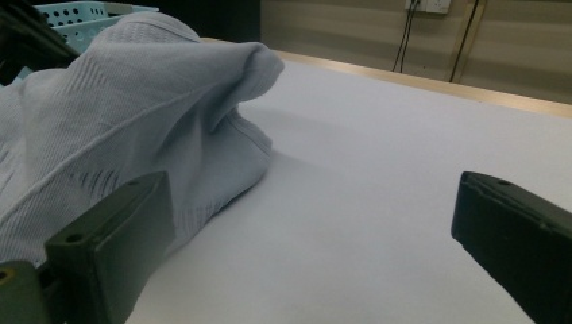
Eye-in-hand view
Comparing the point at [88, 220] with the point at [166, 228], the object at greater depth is the point at [166, 228].
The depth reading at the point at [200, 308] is 150 millimetres.
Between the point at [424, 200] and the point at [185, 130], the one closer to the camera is the point at [185, 130].
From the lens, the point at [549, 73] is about 1122 millimetres away.
